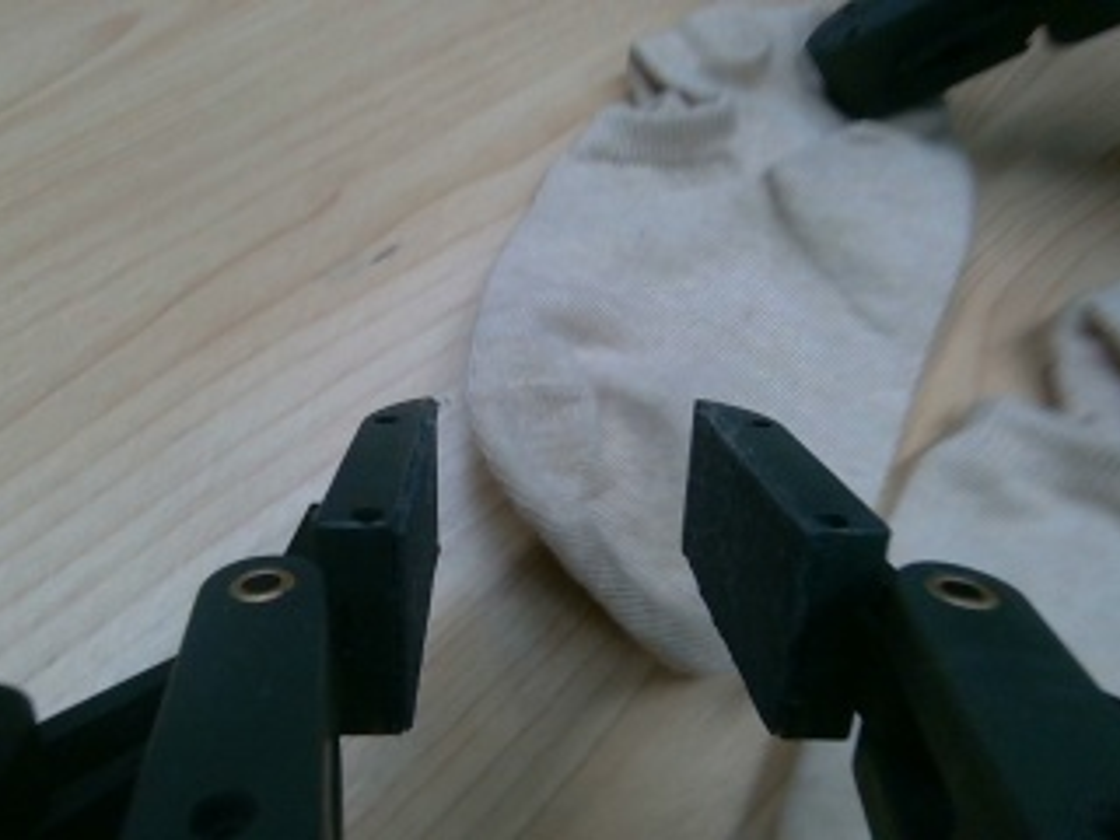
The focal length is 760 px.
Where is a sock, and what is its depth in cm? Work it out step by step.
Pixel: (733, 253)
Edge pixels: (537, 197), (894, 438)
Apparent size = sqrt((894 - 537)^2 + (438 - 197)^2) = 431 px
True size ≈ 8.7 cm
Depth = focal length * true size / apparent size = 760 * 8.7 / 431 = 15.3 cm
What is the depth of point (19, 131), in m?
0.181
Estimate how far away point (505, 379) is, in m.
0.123
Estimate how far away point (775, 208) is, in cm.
16.5
